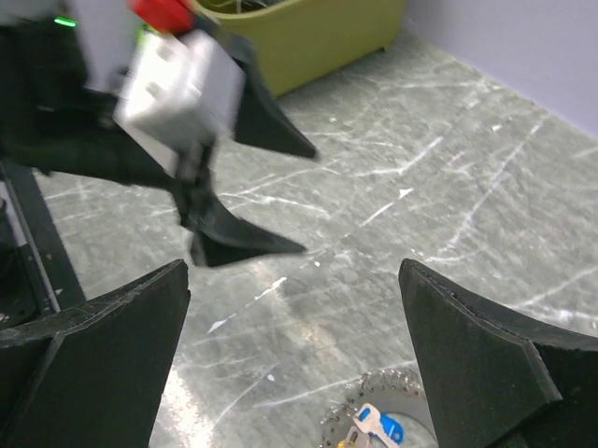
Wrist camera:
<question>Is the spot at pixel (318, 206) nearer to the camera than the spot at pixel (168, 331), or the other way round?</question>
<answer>the spot at pixel (168, 331)</answer>
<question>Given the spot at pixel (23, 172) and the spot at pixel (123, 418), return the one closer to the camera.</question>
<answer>the spot at pixel (123, 418)</answer>
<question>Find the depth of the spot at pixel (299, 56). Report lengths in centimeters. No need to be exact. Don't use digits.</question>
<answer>fifty-six centimetres</answer>
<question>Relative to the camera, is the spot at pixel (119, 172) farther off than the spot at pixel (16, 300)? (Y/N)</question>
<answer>N</answer>
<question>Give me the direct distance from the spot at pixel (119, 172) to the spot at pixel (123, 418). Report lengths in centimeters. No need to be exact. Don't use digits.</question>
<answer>eighteen centimetres</answer>
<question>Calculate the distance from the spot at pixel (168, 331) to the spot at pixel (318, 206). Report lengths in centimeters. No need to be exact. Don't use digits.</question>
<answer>thirty-nine centimetres</answer>
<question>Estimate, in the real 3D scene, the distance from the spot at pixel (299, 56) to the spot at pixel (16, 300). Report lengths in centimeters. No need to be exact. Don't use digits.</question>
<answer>fifty-one centimetres</answer>
